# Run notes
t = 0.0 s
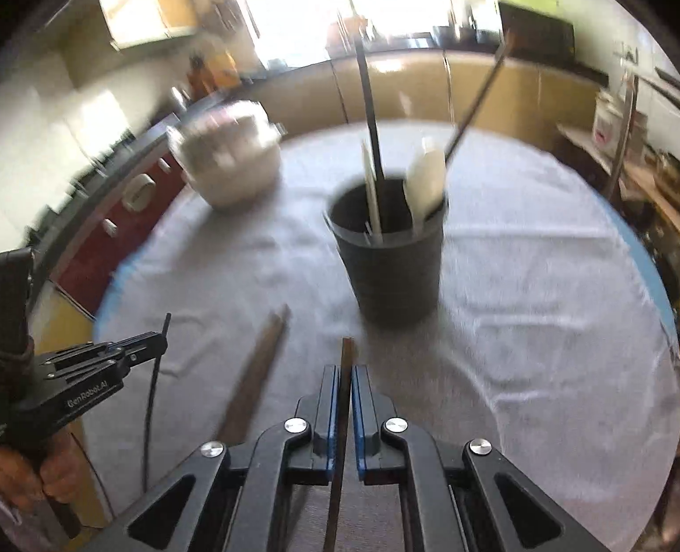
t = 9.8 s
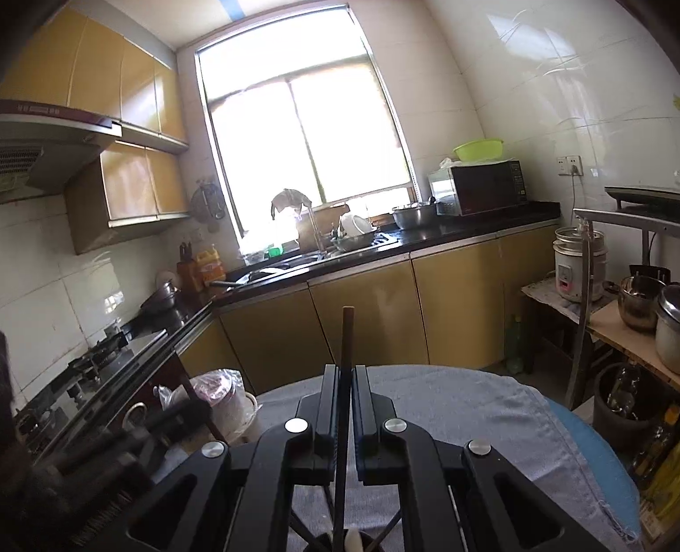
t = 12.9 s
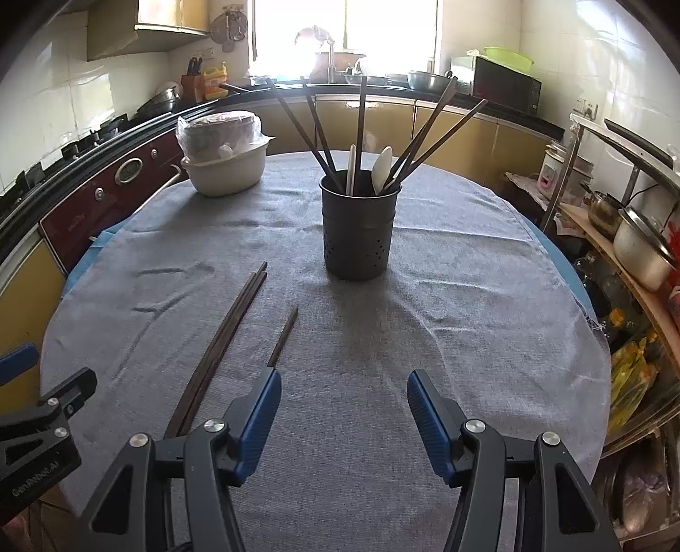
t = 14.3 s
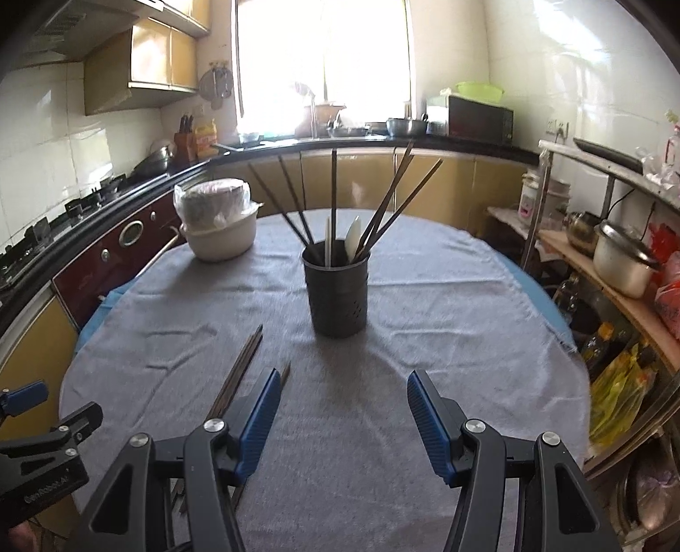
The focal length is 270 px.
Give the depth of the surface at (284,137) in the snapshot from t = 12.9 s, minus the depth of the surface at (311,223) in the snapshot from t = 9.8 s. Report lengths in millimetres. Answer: -440
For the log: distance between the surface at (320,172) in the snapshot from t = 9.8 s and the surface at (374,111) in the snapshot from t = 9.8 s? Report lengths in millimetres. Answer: 539
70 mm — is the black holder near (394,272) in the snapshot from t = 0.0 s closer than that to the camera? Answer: no
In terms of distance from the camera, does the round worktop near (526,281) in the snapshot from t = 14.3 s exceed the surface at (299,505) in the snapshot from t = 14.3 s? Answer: yes
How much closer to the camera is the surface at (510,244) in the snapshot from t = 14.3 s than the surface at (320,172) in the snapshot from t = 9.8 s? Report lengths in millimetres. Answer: 244
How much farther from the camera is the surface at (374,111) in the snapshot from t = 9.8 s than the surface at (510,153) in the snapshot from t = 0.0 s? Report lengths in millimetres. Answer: 1126
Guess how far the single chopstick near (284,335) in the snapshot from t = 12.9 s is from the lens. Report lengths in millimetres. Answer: 242
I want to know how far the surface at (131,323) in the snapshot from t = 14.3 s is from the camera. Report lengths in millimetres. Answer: 374
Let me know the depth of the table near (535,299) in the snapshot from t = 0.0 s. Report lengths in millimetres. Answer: 195
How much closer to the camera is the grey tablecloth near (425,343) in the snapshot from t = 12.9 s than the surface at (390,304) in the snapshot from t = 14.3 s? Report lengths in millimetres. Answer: 153
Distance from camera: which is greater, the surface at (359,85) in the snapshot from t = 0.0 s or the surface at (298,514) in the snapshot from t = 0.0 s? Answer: surface at (359,85) in the snapshot from t = 0.0 s
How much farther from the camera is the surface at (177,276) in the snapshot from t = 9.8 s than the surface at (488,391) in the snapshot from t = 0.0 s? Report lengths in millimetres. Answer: 1259
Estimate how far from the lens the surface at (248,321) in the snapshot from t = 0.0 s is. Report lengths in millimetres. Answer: 255
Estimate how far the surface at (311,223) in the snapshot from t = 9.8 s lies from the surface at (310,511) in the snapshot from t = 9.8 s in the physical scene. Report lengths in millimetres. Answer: 1389
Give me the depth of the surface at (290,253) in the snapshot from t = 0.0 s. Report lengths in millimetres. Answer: 305
